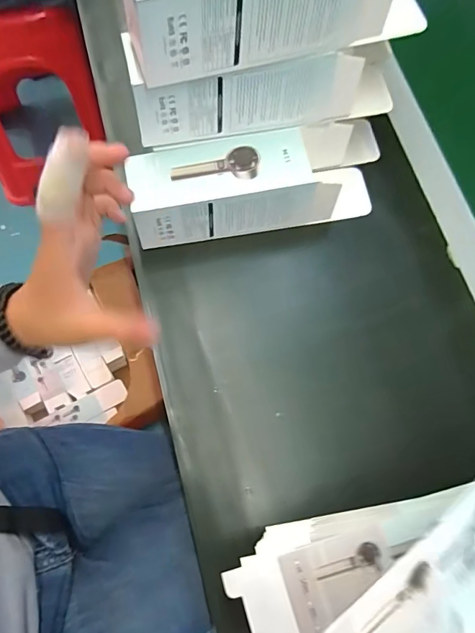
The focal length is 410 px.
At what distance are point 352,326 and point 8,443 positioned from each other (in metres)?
0.39

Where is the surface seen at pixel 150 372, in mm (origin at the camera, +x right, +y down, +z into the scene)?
(-221, 147, 1001)

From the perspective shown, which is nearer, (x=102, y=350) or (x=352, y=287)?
(x=352, y=287)

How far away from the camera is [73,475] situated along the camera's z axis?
43.4 centimetres

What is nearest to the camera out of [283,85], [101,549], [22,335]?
[22,335]

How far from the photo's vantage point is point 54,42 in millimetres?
951

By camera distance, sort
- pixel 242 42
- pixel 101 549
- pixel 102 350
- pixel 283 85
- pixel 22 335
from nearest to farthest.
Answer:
1. pixel 22 335
2. pixel 242 42
3. pixel 283 85
4. pixel 101 549
5. pixel 102 350

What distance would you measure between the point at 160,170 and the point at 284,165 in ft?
0.41

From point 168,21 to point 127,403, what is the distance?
2.736 ft

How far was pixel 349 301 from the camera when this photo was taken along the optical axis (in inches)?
16.00

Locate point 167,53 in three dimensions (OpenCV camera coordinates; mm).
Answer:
(-50, -176, 303)

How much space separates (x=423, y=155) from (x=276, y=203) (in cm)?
13.1

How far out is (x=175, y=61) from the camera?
311 millimetres

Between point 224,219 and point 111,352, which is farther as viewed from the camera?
point 111,352

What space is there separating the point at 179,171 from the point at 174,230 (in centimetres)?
5.1

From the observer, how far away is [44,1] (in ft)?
2.92

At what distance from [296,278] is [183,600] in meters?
0.33

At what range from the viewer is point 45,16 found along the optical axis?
0.92 m

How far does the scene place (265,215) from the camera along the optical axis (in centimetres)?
40.1

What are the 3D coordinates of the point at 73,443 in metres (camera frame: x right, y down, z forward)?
(-0.197, 0.155, 0.466)

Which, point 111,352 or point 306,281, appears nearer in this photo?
point 306,281

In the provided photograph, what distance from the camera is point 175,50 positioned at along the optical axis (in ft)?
1.00

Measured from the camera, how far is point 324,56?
1.151 ft
